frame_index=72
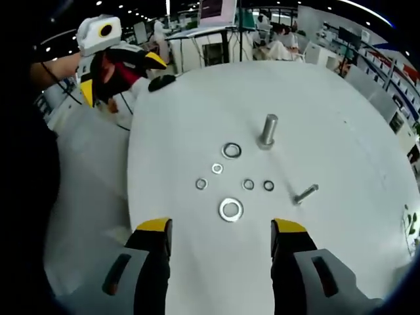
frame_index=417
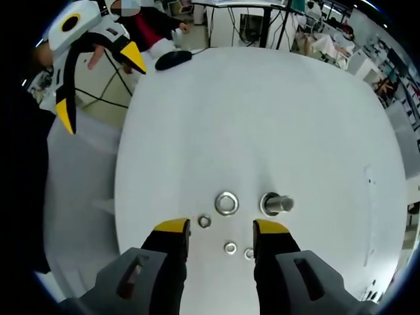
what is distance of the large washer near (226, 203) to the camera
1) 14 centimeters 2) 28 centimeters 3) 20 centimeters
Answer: 3)
